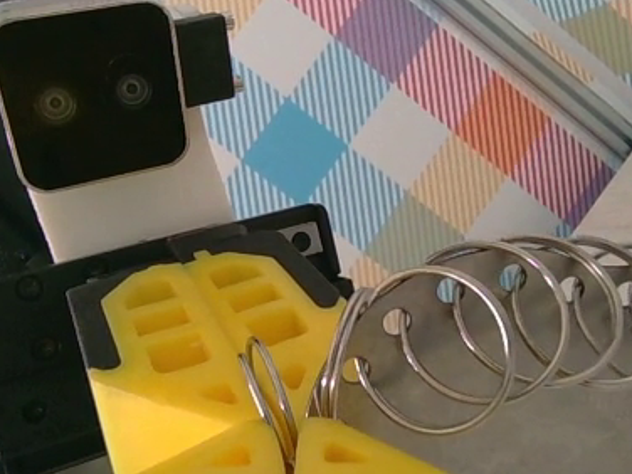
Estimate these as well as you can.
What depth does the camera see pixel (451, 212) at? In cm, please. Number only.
78.2
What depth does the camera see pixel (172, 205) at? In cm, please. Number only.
17.7
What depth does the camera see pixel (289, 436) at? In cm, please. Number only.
8.7
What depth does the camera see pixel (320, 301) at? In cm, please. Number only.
13.5
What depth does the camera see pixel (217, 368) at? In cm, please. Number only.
11.4
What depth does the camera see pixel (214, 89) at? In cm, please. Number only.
16.7
